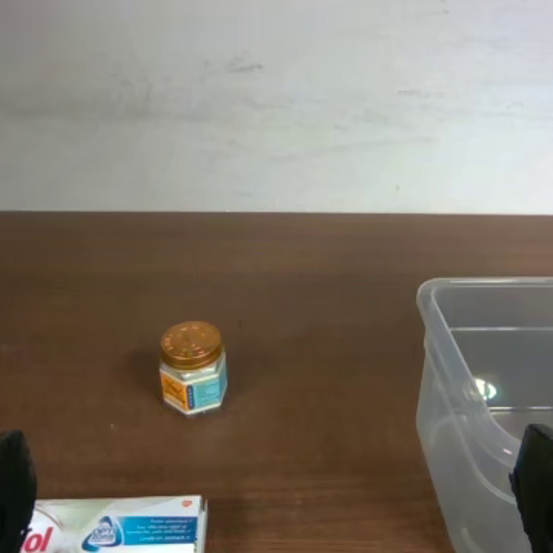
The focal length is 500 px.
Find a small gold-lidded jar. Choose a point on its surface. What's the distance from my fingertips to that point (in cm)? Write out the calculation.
Where the fingertips would meet: pixel (275, 454), depth ~ 9.5 cm
Small gold-lidded jar: pixel (194, 355), depth ~ 31.8 cm
Forward = object depth - fingertip depth = 31.8 - 9.5 = 22.3 cm
Right of the fingertips ~ -5.4 cm
Down from the fingertips ~ 1.6 cm
Total distance = sqrt(forward**2 + right**2 + down**2) = sqrt(22.3**2 + (-5.4)**2 + 1.6**2) = 23.0 cm
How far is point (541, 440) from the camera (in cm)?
8.7
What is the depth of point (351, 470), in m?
0.299
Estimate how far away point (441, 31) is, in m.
0.538
